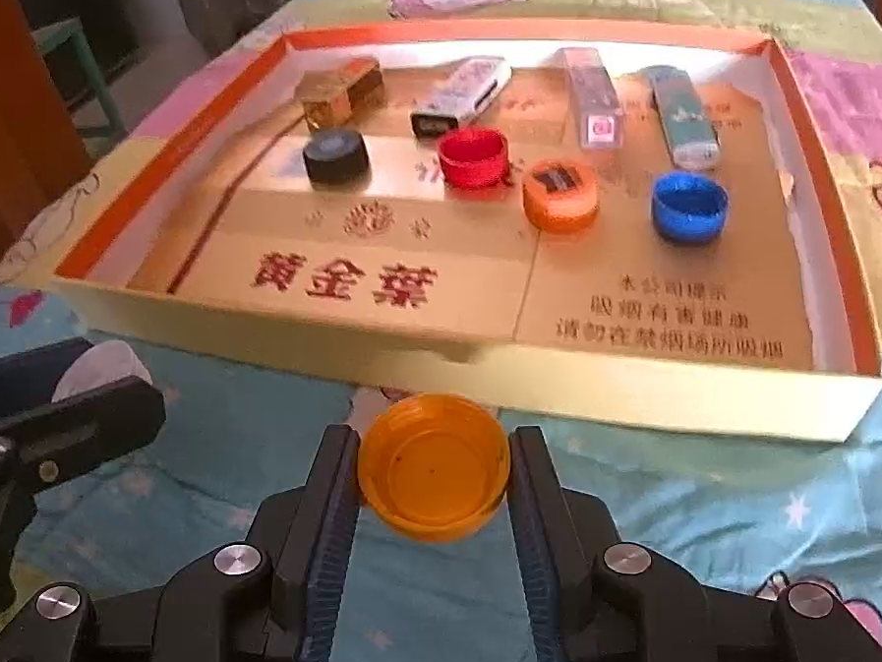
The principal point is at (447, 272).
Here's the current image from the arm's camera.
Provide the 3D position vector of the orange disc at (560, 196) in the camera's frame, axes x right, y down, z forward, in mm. (46, -34, 223)
